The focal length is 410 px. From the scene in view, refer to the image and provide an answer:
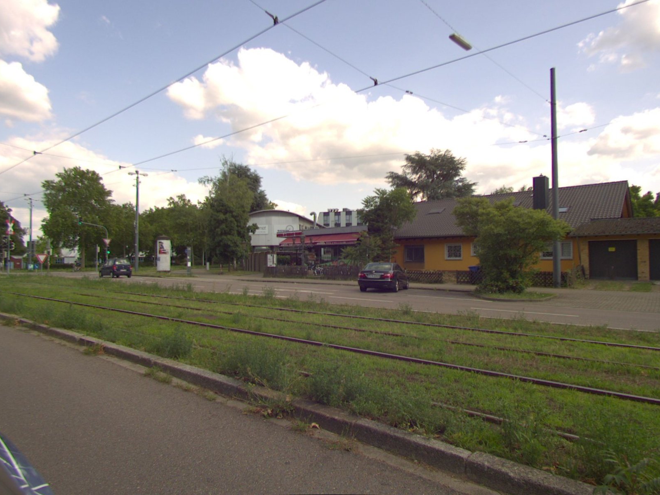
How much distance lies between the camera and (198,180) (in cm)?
4967

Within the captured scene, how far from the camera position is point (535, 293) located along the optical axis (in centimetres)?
1876

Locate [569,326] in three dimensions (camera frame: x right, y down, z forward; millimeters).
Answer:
(4874, 1560, 8346)

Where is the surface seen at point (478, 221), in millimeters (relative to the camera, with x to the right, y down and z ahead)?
(6965, -1196, 19293)

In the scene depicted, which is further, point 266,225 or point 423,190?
point 266,225

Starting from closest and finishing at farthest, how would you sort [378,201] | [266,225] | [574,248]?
1. [574,248]
2. [378,201]
3. [266,225]

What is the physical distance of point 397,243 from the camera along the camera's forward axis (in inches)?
1428

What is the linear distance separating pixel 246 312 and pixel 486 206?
13.0 meters

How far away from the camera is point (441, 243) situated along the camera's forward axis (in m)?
33.7

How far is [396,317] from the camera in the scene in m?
10.2

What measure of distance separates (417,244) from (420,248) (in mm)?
418

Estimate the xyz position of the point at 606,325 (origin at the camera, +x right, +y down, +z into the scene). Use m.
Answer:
(6.24, 1.71, 9.23)

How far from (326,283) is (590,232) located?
1661cm

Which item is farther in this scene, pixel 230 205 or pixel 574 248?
pixel 230 205

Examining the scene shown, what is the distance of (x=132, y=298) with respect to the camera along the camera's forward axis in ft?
54.1

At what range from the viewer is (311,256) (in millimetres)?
39144

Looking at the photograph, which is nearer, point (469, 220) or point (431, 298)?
point (431, 298)

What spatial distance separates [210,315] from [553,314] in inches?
375

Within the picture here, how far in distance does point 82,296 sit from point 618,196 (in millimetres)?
34544

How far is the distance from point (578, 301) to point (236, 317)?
41.7 feet

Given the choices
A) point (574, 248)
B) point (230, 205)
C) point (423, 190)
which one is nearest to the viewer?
point (574, 248)

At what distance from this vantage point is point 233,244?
142 feet

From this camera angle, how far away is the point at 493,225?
1697 centimetres
